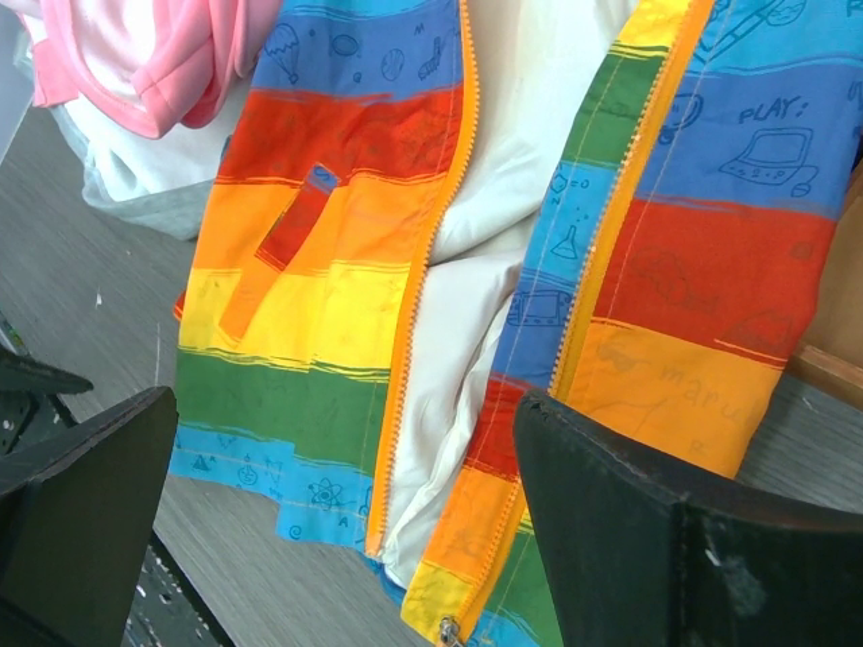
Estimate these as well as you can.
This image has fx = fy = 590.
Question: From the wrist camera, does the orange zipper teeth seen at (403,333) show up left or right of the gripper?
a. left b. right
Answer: b

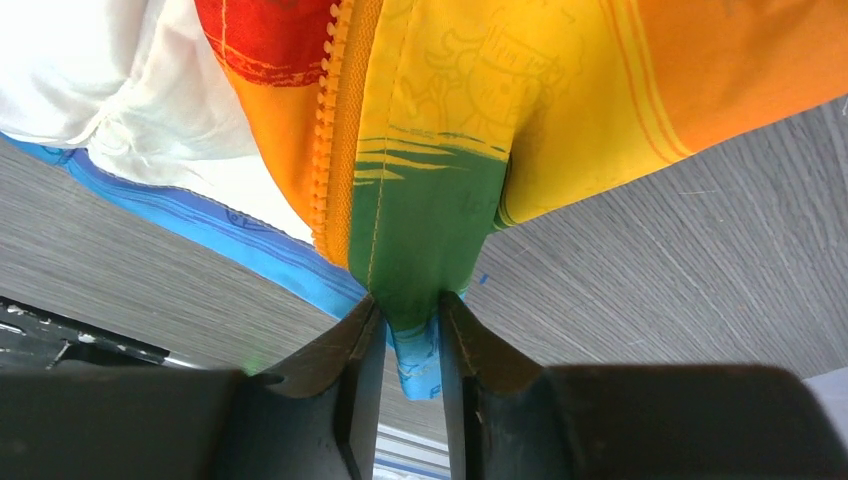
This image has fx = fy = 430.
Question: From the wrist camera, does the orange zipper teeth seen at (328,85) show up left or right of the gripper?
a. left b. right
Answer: a

